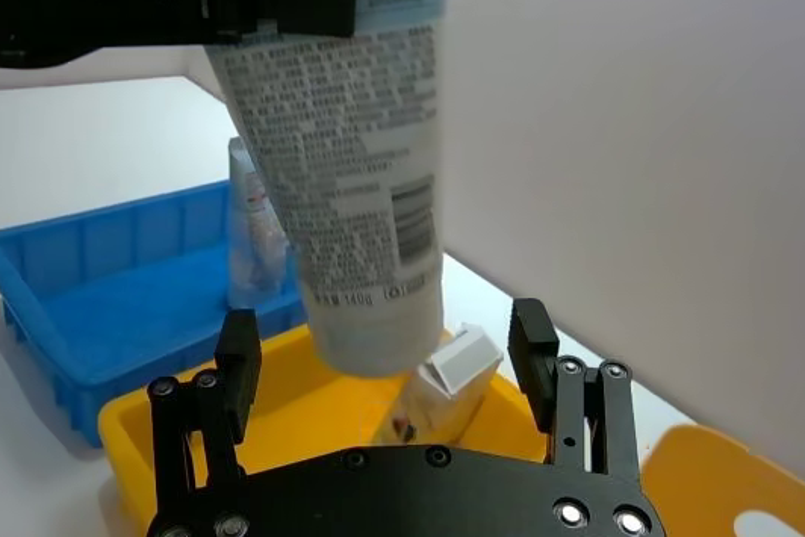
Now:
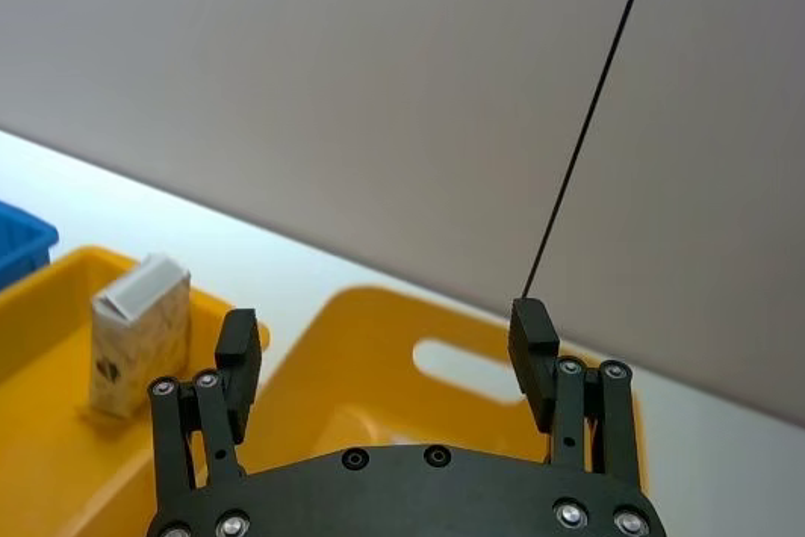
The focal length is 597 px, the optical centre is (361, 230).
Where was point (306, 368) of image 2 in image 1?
hidden
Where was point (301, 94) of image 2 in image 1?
[624, 186]
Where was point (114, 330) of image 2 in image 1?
[430, 397]
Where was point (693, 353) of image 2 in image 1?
out of view
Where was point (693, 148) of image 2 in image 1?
out of view
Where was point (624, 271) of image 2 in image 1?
out of view
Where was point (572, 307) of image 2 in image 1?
out of view
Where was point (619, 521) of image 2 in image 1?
on the gripper
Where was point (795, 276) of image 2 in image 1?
out of view
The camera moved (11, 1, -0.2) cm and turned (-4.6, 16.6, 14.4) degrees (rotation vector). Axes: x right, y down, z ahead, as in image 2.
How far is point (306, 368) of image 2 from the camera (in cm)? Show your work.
In image 1: hidden, so can't triangulate
Depth ≈ 37.0 cm
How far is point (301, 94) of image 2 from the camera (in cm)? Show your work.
In image 1: (624, 186)
Lens distortion: small
Without the rotation = (624, 186) rotated by (4.6, -16.6, -14.4) degrees = (416, 103)
Disparity in x = 416 - 301 = 115 px
Pixels from centre = 416 - 361 = 55 px
Depth = (focal length × move right - pixels from centre × move ahead) / disparity = (597 × 11 - 55 × (-0.2)) / 115 = (6567 - (-11)) / 115 = 6578 / 115 = 57.2 cm
